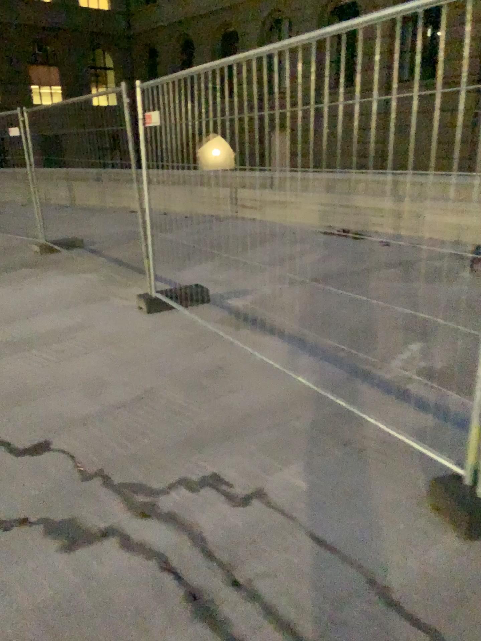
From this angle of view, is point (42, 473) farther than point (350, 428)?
No

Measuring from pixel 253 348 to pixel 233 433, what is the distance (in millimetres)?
1168

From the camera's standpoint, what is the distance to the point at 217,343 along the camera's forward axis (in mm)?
4066

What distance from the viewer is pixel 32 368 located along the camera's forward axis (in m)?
3.76

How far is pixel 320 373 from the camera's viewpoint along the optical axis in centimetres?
347

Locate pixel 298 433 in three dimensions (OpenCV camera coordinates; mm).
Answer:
(314, 640, 2818)

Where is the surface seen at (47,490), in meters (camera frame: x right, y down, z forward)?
(-0.88, 0.81, 2.42)

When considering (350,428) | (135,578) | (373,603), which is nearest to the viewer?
(373,603)

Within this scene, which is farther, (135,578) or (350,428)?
(350,428)

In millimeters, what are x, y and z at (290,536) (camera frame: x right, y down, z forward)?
(202, 878, 2080)

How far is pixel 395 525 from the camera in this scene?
6.91 ft

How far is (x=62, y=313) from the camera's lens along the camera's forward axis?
195 inches

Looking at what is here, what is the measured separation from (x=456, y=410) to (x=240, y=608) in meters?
1.76

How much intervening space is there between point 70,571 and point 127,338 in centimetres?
243

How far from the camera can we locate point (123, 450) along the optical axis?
107 inches

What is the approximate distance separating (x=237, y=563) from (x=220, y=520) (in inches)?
10.0

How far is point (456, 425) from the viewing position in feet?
9.01

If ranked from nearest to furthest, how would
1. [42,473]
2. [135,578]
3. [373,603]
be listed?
[373,603] → [135,578] → [42,473]

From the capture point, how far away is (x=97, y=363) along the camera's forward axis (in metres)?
3.80

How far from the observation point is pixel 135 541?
6.86ft

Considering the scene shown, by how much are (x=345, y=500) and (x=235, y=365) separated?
155cm

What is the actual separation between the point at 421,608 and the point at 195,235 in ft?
9.51
